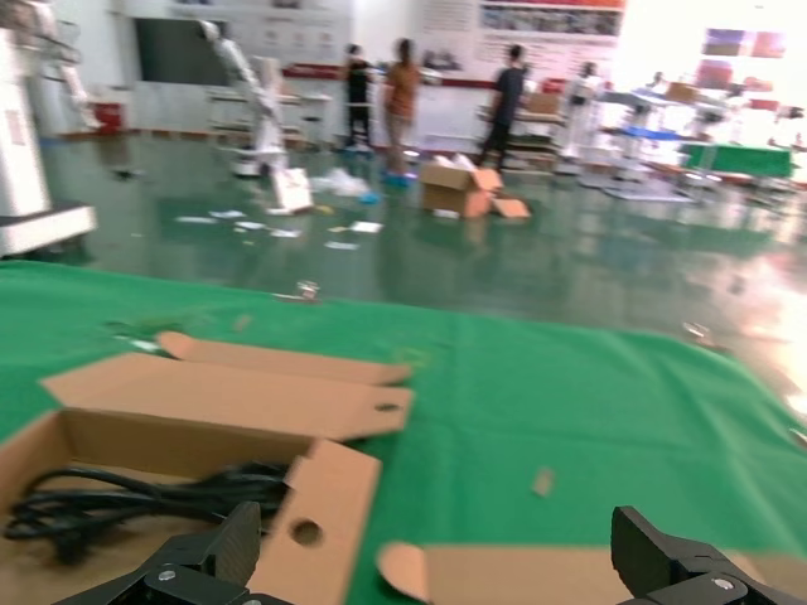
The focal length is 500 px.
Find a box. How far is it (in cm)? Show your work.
Location: (455, 189)
Edges: (422, 188), (489, 194)
Apparent size = √((489 - 422)² + (194 - 188)²) = 67 px
Physical size ≈ 56.8 cm
Depth = focal length · physical size / apparent size = 500 · 56.8 / 67 = 423.9 cm
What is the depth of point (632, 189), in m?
4.885
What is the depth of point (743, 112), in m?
4.887
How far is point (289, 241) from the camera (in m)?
3.333
